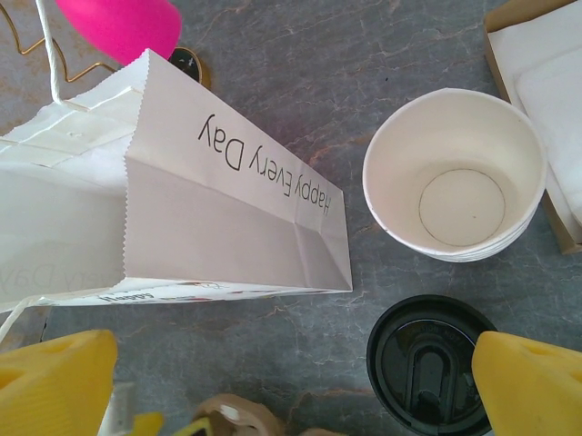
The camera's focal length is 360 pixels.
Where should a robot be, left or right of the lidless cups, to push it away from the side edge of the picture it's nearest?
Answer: Right
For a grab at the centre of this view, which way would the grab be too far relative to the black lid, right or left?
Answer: Left
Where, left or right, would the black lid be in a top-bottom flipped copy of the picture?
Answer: Right
